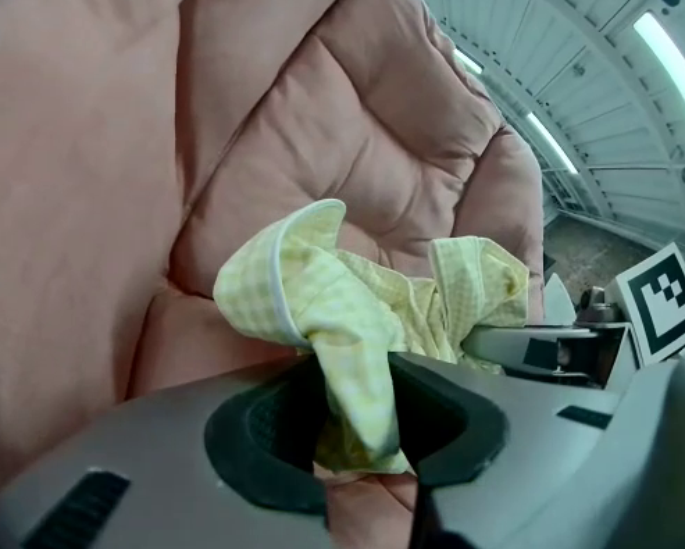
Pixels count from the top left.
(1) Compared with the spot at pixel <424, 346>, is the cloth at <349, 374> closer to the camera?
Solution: Yes.
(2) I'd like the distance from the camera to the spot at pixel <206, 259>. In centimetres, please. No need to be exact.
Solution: 16 cm.
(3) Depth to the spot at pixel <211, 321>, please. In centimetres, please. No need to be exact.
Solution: 16 cm.
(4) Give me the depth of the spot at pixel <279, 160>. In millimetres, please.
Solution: 171 mm.
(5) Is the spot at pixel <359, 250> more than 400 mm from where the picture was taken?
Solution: No.
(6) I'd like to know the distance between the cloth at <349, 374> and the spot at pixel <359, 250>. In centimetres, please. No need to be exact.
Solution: 20 cm.
